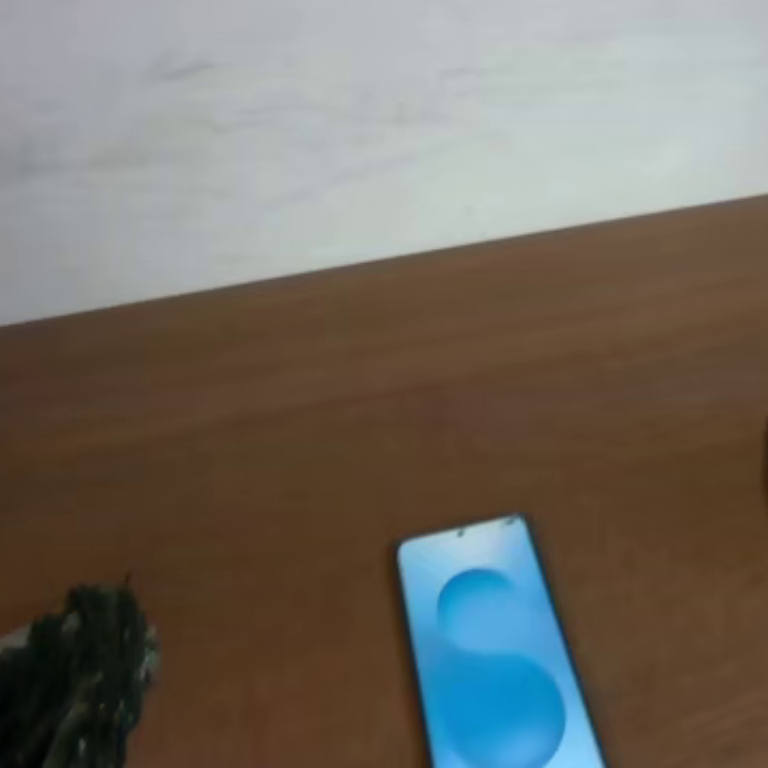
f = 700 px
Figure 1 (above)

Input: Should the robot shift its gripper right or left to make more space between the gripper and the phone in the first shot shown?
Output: left
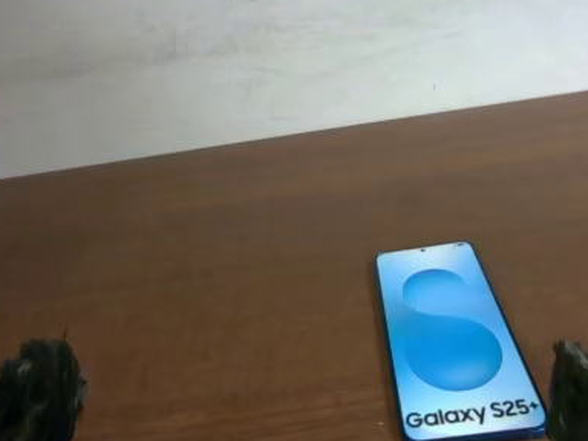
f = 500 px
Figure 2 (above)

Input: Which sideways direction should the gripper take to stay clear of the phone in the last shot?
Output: left
